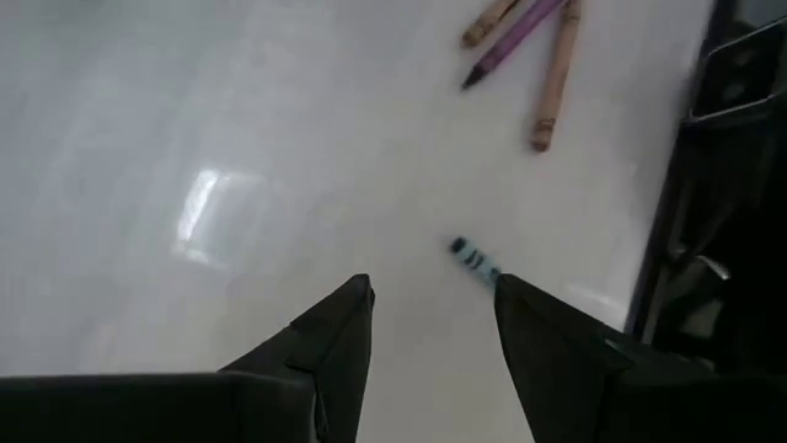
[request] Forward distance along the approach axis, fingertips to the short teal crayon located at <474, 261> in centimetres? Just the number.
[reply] 7.5
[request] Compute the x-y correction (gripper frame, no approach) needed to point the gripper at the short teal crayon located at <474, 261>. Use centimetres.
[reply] right 2.6 / down 2.5
